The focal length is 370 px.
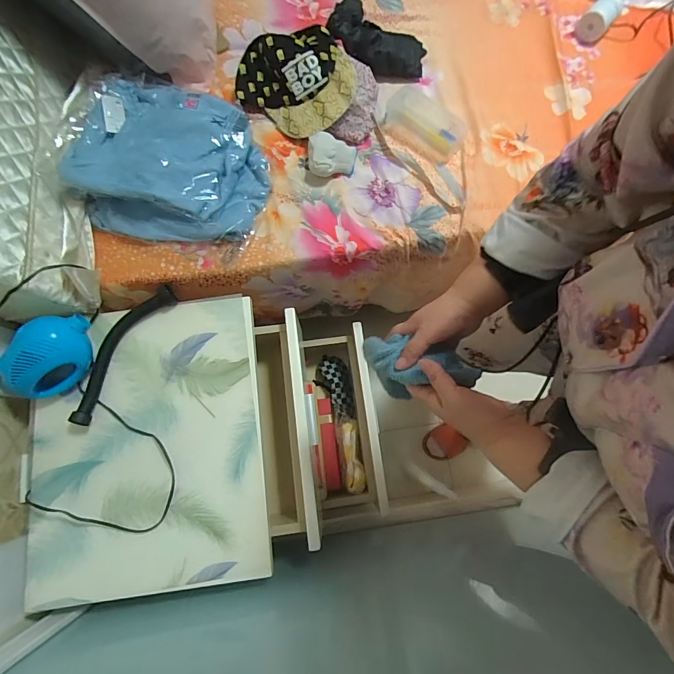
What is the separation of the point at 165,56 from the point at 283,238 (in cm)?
44.3

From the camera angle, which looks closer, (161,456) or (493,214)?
(161,456)

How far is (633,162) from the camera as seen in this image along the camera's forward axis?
25.8cm

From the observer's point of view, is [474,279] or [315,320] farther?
[315,320]

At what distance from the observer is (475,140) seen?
0.794 m

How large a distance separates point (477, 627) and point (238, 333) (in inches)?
35.76

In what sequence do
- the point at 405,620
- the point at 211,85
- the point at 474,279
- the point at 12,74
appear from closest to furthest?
the point at 474,279 → the point at 12,74 → the point at 211,85 → the point at 405,620

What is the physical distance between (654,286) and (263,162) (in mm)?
693

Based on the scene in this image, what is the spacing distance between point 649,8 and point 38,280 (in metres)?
1.450

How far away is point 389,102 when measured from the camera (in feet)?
2.588

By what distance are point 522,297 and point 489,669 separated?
0.913m

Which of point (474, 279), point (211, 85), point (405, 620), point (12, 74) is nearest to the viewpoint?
point (474, 279)

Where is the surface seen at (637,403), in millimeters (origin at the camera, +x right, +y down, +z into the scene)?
(185, 41, 229)

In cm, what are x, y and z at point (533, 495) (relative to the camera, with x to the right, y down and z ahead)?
(17.8, 14.3, 33.5)

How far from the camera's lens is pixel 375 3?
87.6 cm

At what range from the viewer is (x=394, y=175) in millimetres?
777

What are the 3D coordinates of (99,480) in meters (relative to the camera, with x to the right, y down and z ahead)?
(-0.424, 0.255, 0.662)

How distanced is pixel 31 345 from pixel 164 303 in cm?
21.9

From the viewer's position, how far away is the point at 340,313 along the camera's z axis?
1.027 meters

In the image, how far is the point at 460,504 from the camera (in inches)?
38.38

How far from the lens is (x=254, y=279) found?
75.6cm

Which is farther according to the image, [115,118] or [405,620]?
[405,620]

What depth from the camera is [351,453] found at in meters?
0.914
